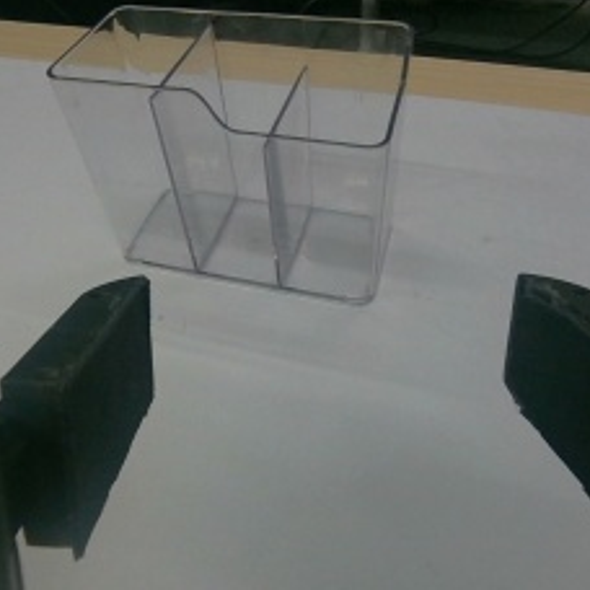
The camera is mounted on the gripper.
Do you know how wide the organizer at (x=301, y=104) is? 12.5cm
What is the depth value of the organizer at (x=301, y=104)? 23.9cm
